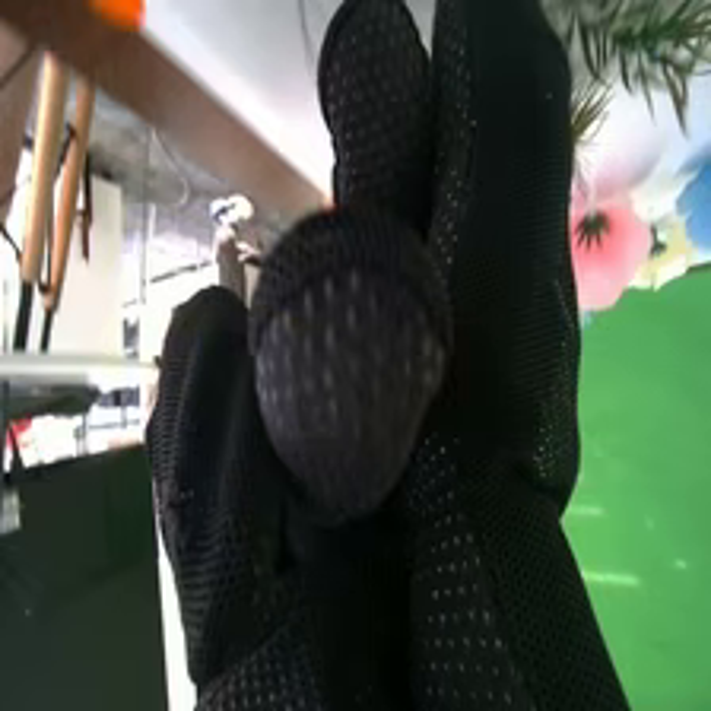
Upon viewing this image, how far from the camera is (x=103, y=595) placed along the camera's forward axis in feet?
2.266

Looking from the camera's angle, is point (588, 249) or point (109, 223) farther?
point (109, 223)

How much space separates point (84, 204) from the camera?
181.3cm

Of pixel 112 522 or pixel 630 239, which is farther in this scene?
pixel 112 522

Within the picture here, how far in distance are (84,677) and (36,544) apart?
0.161 m

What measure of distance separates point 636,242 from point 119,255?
2312 mm

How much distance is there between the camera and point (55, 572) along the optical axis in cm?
62.9

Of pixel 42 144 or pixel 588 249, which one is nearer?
pixel 588 249

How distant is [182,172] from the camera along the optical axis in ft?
6.463

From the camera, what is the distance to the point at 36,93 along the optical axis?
63.4 cm

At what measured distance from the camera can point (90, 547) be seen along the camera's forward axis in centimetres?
68.2

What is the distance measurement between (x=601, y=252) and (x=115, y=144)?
2.081 meters

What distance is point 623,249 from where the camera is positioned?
0.183 metres

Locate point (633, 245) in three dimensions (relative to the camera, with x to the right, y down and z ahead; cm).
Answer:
(14.2, -3.1, 18.3)

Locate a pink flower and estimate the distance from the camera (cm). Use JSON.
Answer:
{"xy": [607, 252], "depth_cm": 18.4}

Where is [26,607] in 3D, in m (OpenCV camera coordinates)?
(-0.550, 0.238, 0.591)

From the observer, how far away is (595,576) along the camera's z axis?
106.7 cm

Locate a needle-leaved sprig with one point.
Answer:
(642,36)

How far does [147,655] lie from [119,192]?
5.720 feet
